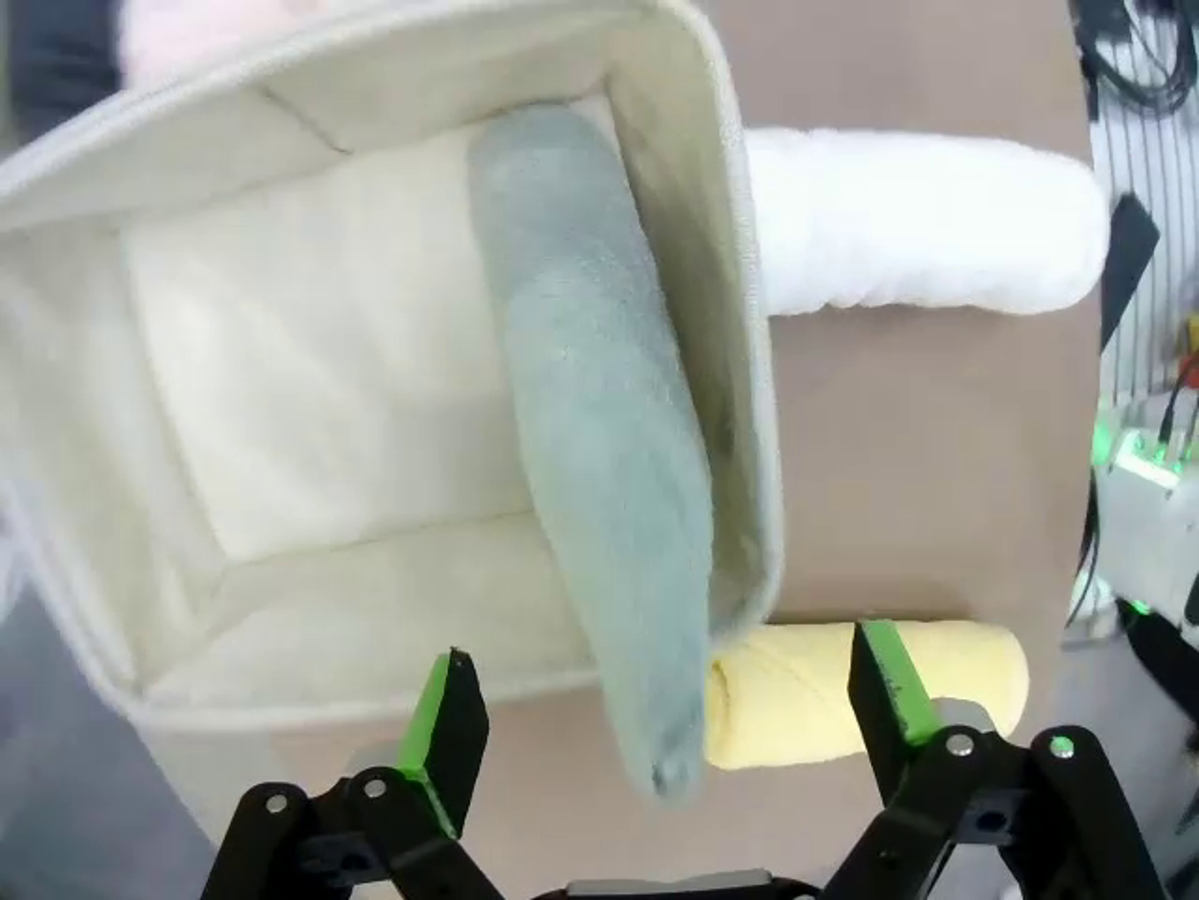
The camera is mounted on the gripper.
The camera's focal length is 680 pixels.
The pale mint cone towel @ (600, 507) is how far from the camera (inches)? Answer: Approximately 7.7 inches.
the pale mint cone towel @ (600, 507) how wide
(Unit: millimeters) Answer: Approximately 58 millimeters.
